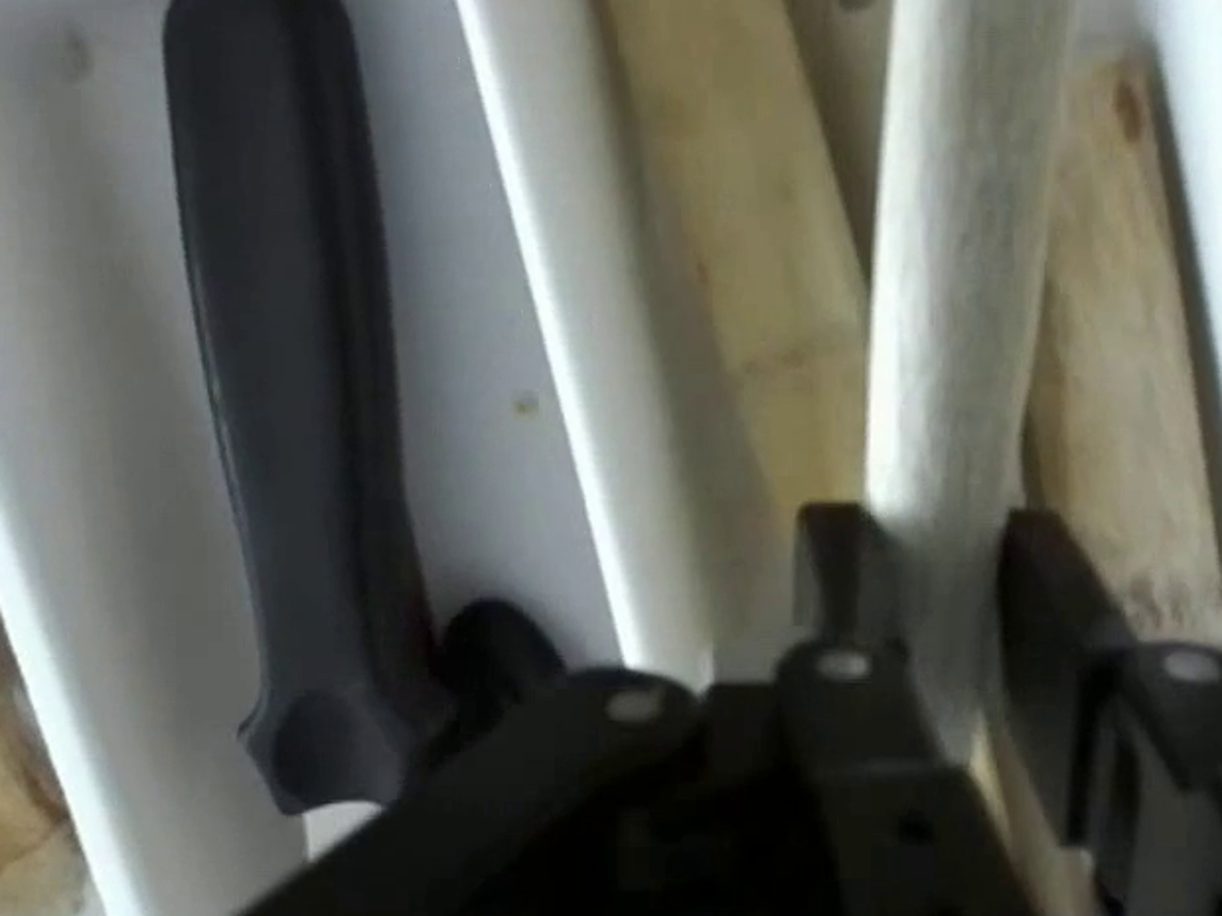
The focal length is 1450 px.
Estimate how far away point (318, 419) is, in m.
0.225
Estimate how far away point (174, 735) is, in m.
0.248
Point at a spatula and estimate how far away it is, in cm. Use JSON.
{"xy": [984, 176], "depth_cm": 14.4}
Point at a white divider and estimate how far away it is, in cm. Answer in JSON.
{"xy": [575, 305], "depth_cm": 20.3}
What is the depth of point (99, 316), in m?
0.244
